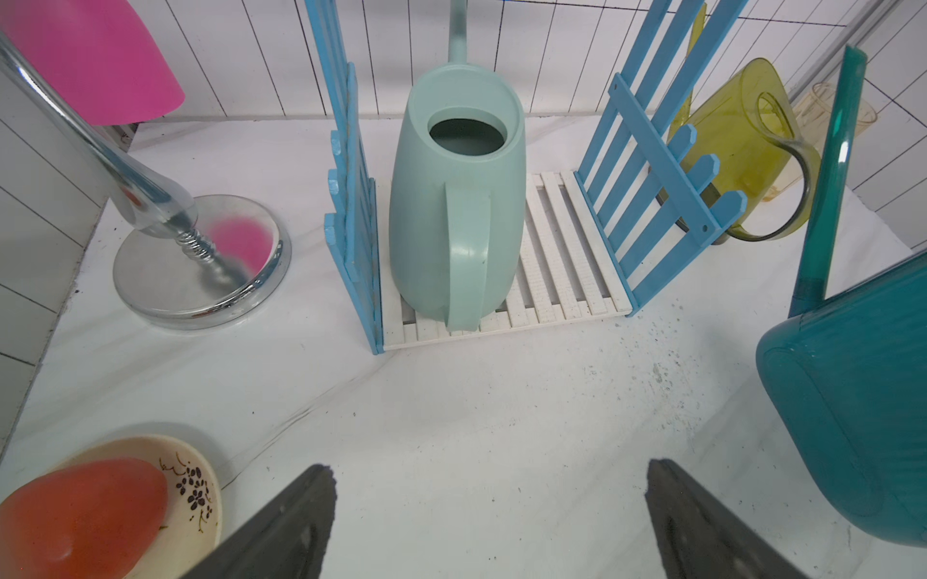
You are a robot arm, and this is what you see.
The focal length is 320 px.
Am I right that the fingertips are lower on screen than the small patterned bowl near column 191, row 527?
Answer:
No.
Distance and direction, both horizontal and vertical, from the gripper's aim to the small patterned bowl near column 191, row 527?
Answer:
Roughly 0.205 m to the left and 0.162 m down.
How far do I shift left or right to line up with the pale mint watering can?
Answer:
It's 0.010 m to the left.
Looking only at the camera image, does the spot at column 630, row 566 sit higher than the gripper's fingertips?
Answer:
No.
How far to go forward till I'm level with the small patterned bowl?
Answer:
0.074 m along the approach axis.
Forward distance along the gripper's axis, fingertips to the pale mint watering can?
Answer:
Something like 0.149 m.
